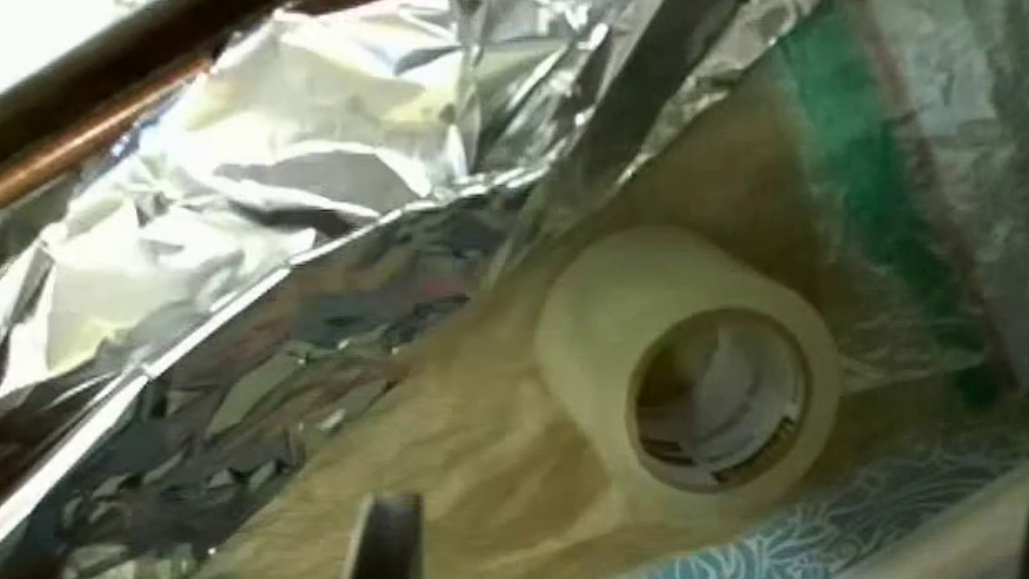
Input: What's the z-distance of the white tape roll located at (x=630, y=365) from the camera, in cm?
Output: 26.7 centimetres
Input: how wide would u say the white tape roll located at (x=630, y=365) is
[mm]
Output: 76 millimetres
